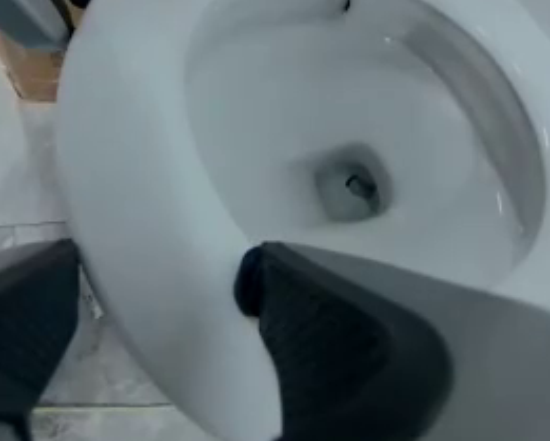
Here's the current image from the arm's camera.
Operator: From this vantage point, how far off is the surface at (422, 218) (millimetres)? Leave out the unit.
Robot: 383
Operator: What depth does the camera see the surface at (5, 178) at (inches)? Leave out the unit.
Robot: 15.8
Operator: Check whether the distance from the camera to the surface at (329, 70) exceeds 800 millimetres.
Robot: no
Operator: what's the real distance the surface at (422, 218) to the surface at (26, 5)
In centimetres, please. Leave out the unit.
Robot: 40.9
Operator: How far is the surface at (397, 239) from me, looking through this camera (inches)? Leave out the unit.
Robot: 15.0
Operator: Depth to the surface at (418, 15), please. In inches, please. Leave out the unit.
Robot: 11.0
